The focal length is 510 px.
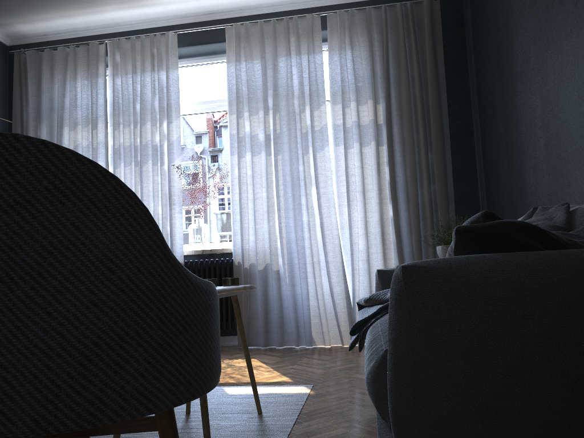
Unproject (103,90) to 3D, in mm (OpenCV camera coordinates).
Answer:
(-1713, -1242, 4595)

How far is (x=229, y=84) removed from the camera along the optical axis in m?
4.39

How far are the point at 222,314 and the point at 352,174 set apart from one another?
162 centimetres

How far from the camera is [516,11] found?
2.94 metres

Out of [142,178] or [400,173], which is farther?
[142,178]

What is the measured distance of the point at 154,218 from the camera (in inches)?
171

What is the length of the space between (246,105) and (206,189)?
90 cm

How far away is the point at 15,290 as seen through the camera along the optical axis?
76cm

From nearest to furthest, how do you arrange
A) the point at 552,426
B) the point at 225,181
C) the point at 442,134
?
the point at 552,426
the point at 442,134
the point at 225,181

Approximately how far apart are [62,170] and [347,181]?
3449 millimetres

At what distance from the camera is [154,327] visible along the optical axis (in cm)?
87

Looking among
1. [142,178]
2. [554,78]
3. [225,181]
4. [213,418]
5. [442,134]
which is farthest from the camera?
[225,181]

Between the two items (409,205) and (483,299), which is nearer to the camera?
(483,299)

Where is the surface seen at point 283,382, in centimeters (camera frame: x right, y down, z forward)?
(-5, 84, 273)

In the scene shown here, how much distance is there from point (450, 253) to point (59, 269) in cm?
75

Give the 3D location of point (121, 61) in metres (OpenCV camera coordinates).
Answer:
(-1.52, -1.48, 4.51)

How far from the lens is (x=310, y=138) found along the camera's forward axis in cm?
424

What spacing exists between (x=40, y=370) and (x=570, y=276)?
849 mm

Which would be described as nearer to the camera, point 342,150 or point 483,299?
point 483,299

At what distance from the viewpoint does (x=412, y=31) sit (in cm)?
414

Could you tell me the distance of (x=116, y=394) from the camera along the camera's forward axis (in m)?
0.81

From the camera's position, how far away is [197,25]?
467cm

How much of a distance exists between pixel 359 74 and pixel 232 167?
1304 mm
